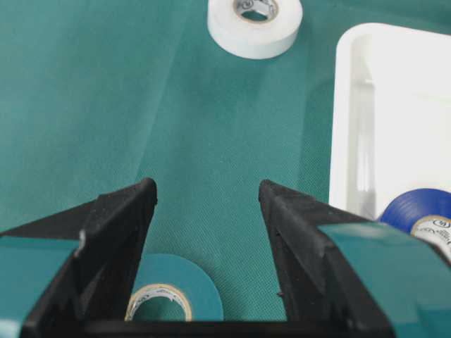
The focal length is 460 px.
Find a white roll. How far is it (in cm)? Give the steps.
Pixel: (255, 24)
Endpoints: (208, 29), (297, 29)
Apparent size = 297 - 208 = 89 px
Actual size ≈ 7.0 cm
Distance from the camera = focal length × actual size / apparent size = 460 × 7.0 / 89 = 36.2 cm
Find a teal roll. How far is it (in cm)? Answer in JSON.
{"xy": [180, 289], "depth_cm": 25.5}
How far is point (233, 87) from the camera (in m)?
0.348
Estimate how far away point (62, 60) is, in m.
0.352
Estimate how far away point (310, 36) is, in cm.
37.9
